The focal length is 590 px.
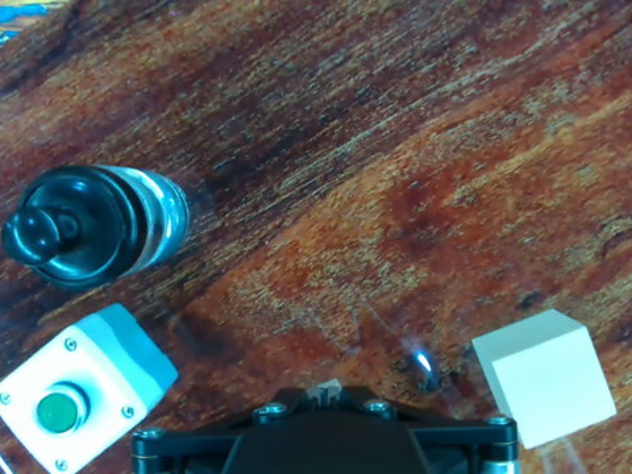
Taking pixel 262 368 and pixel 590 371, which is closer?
pixel 590 371

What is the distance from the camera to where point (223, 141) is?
408 millimetres

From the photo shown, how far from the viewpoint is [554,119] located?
15.74 inches

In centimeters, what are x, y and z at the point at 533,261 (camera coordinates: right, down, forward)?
(15.1, 1.7, 40.8)

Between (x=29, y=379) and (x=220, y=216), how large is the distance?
153mm

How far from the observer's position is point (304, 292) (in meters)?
0.415

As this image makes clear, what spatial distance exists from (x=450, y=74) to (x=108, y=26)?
0.231 m

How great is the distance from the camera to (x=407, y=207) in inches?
16.07

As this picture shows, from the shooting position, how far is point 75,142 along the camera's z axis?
411 mm

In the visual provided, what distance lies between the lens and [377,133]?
1.328 ft

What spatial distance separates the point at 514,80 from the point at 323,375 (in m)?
0.241

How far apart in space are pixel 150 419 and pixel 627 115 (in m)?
0.391

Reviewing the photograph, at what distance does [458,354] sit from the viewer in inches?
16.36

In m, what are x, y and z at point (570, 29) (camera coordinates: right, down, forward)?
(0.169, -0.138, 0.394)

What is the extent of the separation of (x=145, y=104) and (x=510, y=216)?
0.260 m

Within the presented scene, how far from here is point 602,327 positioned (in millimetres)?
410

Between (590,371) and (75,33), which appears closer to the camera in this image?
(590,371)

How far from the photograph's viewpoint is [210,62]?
404 mm

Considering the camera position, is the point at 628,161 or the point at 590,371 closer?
the point at 590,371

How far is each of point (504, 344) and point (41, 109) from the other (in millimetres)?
346

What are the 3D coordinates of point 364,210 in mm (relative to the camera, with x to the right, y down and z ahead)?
(33, -19, 409)
